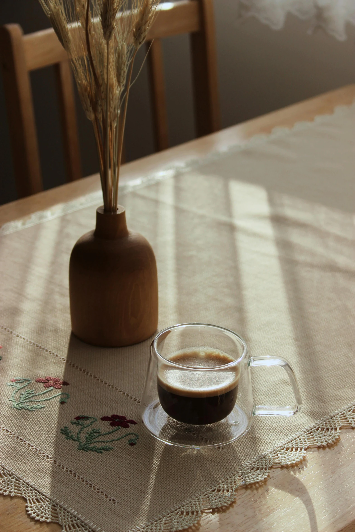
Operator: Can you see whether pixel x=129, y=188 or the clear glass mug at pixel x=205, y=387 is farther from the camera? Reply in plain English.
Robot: Looks like pixel x=129, y=188.
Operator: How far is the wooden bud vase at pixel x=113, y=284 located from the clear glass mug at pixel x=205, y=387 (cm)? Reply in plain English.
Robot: roughly 14.4 cm
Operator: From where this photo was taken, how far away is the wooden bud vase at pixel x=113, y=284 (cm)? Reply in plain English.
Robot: Approximately 79.3 cm.
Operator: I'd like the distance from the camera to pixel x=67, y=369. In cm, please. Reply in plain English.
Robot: 79.2 cm.
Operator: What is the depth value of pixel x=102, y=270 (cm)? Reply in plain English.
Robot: I'd estimate 79.0 cm.
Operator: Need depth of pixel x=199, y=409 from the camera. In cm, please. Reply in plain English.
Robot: 69.7 cm or so.
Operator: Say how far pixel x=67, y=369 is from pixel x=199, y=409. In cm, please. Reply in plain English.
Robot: Looks like 14.4 cm.
